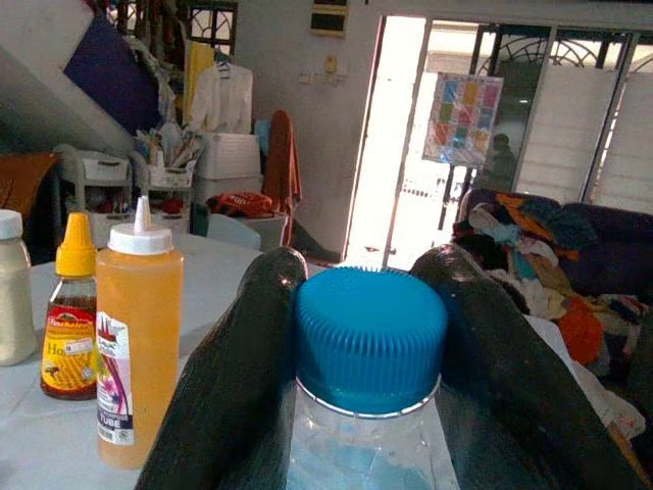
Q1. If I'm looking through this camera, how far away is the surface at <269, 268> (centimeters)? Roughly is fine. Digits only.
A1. 8

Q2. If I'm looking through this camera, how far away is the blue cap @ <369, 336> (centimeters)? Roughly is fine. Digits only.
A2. 7

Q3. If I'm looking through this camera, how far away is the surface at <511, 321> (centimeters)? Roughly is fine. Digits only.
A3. 7

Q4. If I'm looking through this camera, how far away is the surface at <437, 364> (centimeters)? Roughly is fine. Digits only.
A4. 7

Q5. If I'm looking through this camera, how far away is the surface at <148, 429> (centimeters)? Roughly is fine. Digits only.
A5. 27

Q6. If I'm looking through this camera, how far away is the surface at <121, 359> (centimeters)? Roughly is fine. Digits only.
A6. 25

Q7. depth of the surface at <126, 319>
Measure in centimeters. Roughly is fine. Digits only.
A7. 25

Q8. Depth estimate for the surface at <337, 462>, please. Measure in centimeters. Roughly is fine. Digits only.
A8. 8

